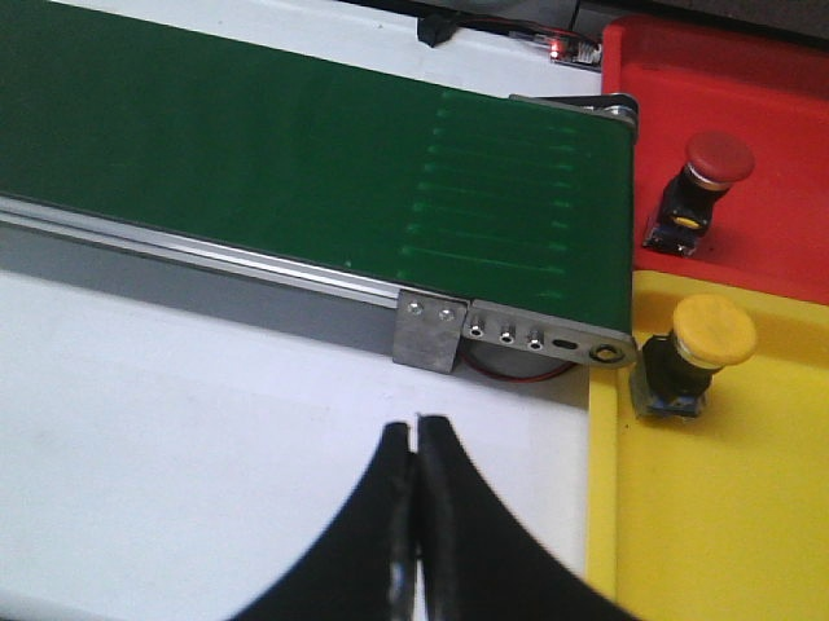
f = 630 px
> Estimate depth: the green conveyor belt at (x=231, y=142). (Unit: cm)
~34.6 centimetres.
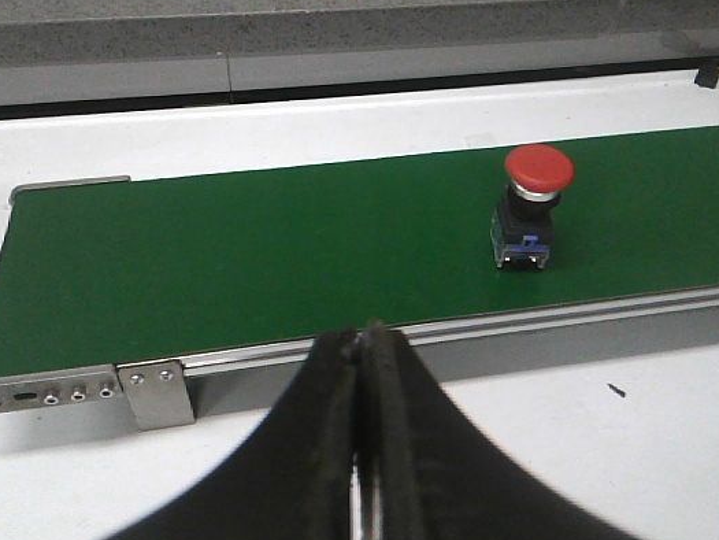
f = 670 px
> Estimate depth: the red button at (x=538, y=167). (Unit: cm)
~39.7 centimetres.
